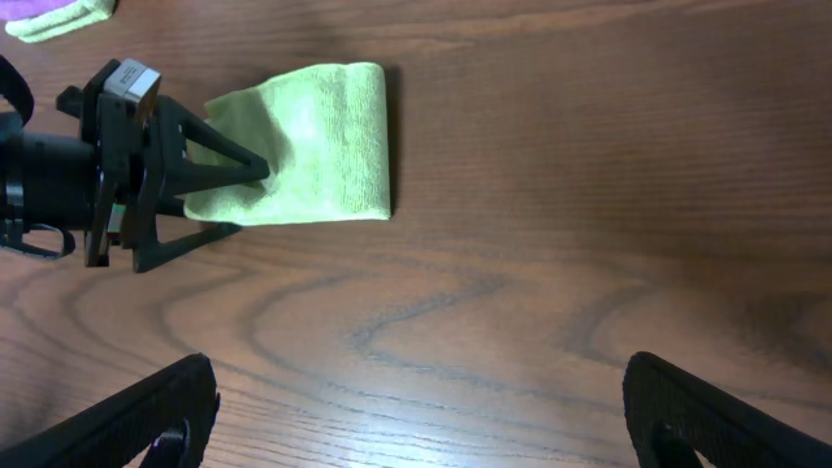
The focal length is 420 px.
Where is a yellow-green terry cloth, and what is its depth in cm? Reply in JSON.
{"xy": [307, 118], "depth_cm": 29.8}
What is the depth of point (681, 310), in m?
0.229
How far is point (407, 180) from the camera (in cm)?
30.5
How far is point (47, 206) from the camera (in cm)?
22.8
